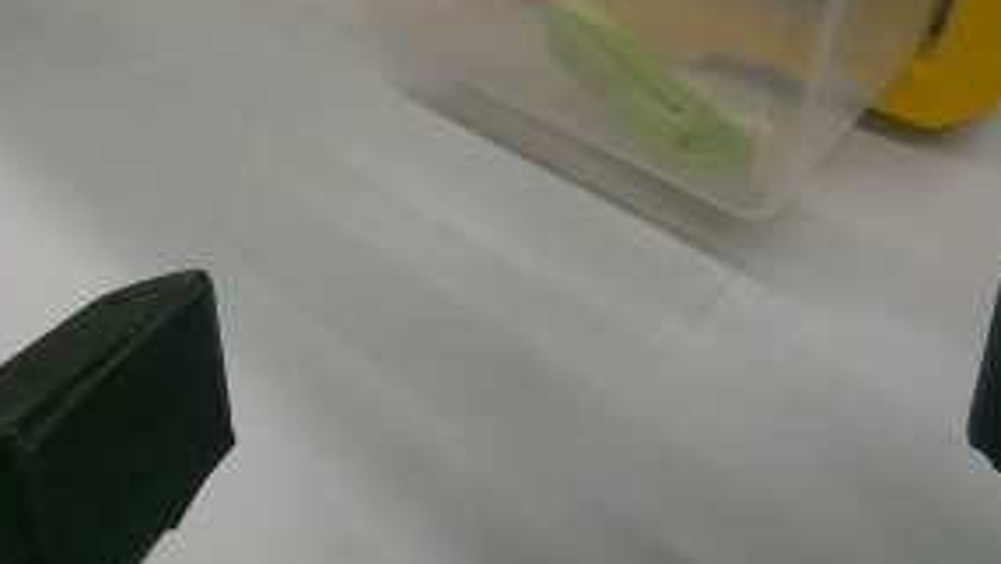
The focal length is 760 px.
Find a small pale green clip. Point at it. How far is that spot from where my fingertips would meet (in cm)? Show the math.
Where the fingertips would meet: pixel (594, 320), depth ~ 11.2 cm
Small pale green clip: pixel (673, 120), depth ~ 14.2 cm
Forward = object depth - fingertip depth = 14.2 - 11.2 = 3.0 cm
Right of the fingertips ~ 1.7 cm
Down from the fingertips ~ -3.5 cm
Straight-line distance = sqrt(forward**2 + right**2 + down**2) = sqrt(3.0**2 + 1.7**2 + (-3.5)**2) = 4.9 cm
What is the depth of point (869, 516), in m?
0.13
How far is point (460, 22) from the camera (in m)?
0.16
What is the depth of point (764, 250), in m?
0.17
